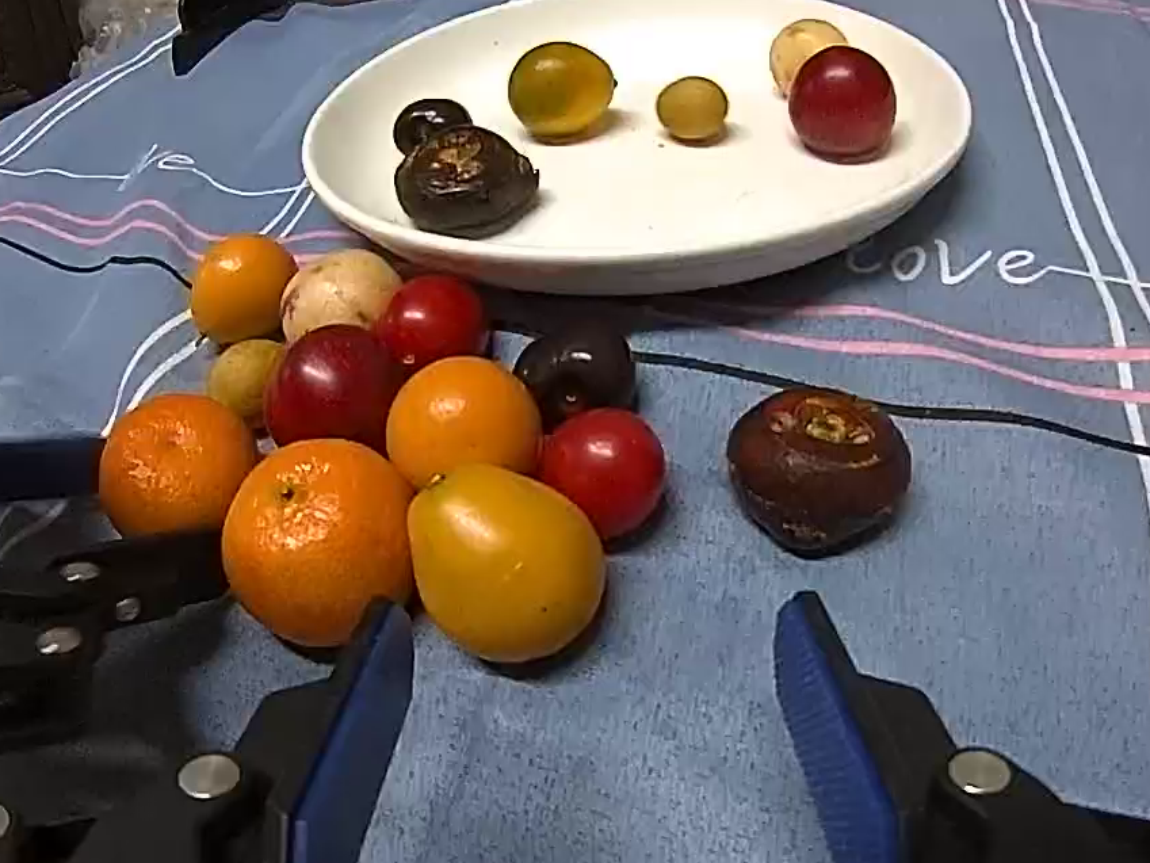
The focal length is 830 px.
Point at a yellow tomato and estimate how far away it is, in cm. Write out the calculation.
Pixel: (508, 560)
Edge pixels: (430, 488), (576, 635)
Size in the image = √((576 - 430)² + (635 - 488)²) = 207 px
Physical size ≈ 4.0 cm
Depth = focal length · physical size / size in the image = 830 · 4.0 / 207 = 16.0 cm
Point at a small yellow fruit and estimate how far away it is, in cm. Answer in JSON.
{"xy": [244, 370], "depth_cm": 22.5}
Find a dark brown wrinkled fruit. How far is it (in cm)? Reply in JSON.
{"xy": [816, 462], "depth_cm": 17.4}
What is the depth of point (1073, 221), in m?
0.251
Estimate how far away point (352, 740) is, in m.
0.088
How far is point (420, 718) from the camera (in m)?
0.161
